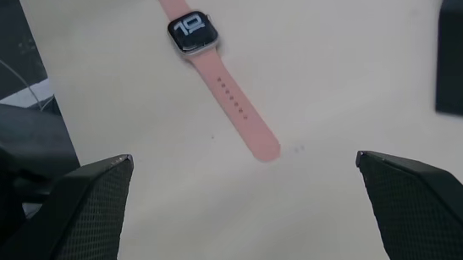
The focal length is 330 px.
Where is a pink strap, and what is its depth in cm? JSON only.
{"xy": [244, 117], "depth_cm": 24.2}
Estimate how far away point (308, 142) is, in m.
0.228
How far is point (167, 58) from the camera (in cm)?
26.8
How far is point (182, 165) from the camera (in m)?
0.229
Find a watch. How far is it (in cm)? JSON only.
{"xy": [193, 35], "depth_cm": 26.5}
